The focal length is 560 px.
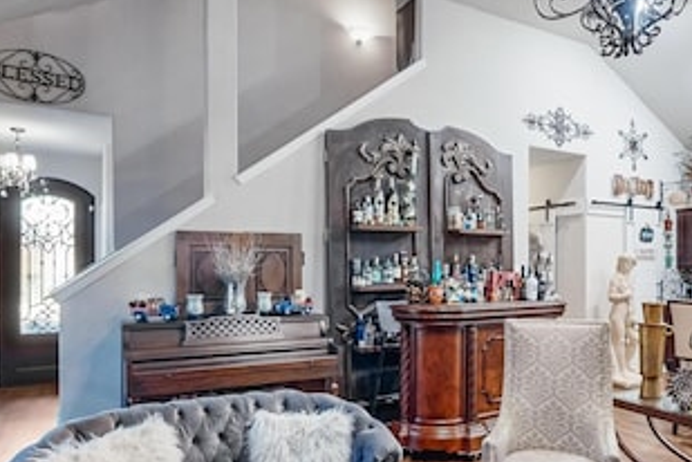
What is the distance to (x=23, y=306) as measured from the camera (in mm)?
7314

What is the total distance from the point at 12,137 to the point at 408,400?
520 centimetres

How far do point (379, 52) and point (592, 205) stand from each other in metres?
2.99

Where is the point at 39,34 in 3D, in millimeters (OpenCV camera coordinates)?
(-2641, -1712, 5596)

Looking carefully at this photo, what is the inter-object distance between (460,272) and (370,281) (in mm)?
913

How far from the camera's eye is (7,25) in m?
5.46

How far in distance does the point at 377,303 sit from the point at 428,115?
1.85 m

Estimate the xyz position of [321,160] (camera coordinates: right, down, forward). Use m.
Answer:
(-0.16, -0.58, 4.92)

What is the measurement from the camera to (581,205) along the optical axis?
6.25 meters

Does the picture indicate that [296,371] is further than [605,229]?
No

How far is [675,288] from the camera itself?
6787mm

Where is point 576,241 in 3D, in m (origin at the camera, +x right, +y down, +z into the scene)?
(2.75, 0.13, 6.29)

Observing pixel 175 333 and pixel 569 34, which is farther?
pixel 569 34

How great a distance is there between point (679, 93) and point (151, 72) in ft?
19.3

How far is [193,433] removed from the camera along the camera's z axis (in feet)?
8.31

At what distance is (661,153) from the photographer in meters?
6.85

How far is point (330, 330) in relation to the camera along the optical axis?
15.8 ft

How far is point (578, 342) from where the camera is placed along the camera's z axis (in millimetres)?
2807

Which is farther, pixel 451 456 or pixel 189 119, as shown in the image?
pixel 189 119

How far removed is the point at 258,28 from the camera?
6.00 meters

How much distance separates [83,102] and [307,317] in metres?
3.11

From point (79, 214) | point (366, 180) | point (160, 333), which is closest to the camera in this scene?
point (160, 333)

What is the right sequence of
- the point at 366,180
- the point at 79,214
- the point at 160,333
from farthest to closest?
the point at 79,214
the point at 366,180
the point at 160,333
